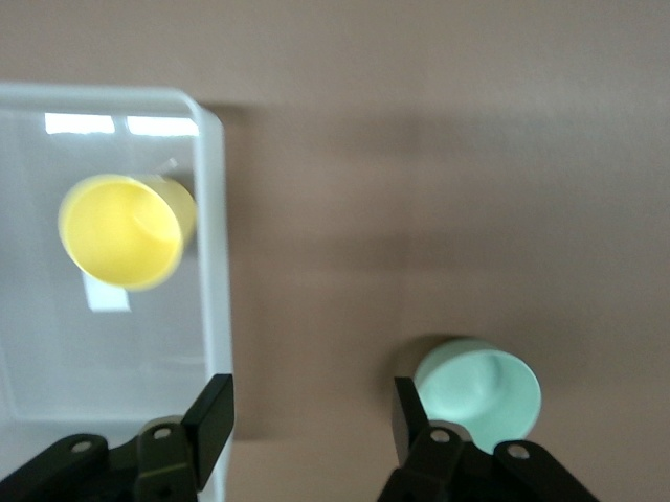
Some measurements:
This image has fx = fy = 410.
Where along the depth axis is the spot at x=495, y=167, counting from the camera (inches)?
Depth: 14 in.
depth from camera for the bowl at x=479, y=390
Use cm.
About 42 cm.
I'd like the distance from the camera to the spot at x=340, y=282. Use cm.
38 cm, roughly.
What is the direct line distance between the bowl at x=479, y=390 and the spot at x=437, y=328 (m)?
Somewhere around 0.09 m.
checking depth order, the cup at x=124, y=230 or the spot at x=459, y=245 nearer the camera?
I'd say the cup at x=124, y=230.
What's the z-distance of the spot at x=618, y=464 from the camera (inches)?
18 in.
